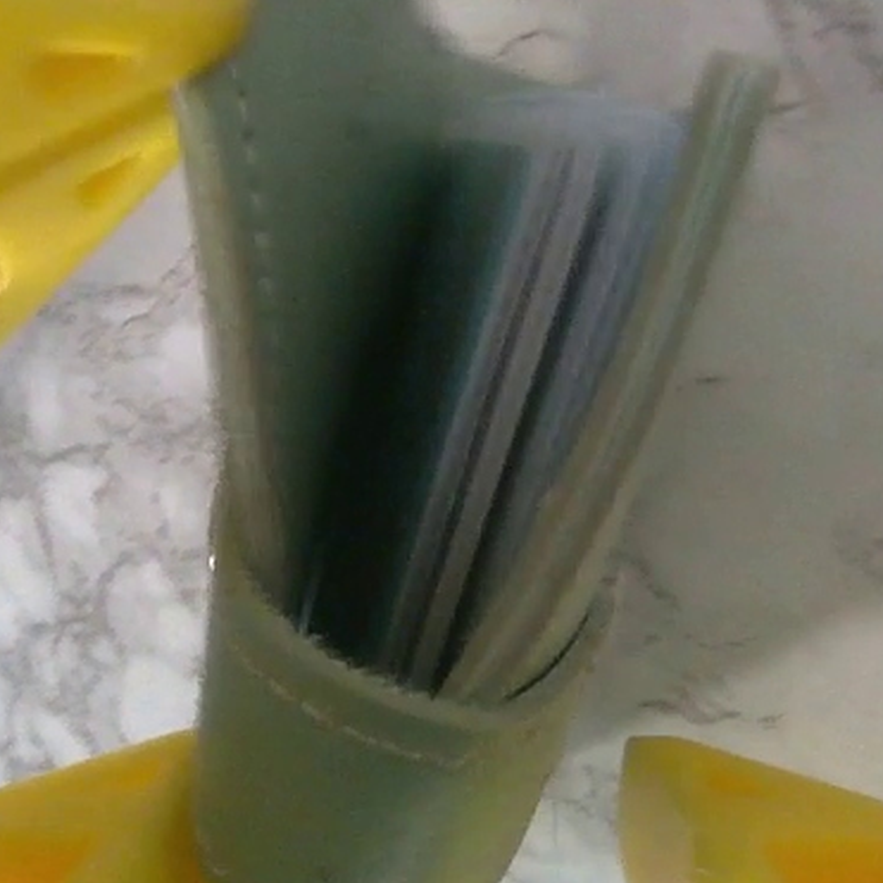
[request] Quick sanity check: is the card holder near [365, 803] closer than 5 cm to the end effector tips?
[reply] Yes.
